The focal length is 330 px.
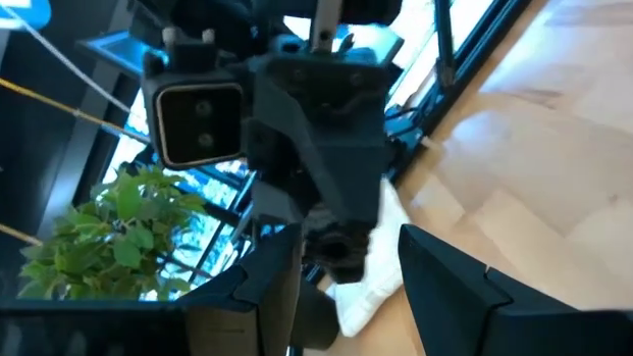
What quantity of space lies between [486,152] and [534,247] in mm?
149

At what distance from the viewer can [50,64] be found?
258.0 centimetres

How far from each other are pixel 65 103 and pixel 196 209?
2937mm

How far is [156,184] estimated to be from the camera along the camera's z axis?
0.478 meters

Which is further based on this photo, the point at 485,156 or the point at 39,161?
the point at 39,161

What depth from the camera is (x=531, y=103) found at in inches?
14.82

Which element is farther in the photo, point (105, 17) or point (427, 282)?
point (105, 17)

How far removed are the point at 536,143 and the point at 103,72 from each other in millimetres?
3031

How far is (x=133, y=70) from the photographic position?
746mm

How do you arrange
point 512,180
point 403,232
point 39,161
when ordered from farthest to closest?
point 39,161
point 512,180
point 403,232

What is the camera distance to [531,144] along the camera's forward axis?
13.75 inches

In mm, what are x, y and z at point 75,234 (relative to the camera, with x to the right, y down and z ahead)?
(-294, 69, 405)

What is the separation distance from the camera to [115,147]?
2.854 meters

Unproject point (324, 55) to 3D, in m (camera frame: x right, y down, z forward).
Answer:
(0.004, -0.056, 0.151)

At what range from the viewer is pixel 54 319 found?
0.035 meters

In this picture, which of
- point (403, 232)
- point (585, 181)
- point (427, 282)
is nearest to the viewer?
point (427, 282)

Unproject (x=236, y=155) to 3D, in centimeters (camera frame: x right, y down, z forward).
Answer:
(-4.8, -1.4, 20.3)

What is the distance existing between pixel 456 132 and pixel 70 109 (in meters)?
3.142

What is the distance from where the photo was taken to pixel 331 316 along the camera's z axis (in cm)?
51.4

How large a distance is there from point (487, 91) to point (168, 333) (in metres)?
0.518

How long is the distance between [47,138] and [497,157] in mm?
3450

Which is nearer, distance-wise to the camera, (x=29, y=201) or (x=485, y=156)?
(x=485, y=156)

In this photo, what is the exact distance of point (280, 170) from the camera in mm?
193
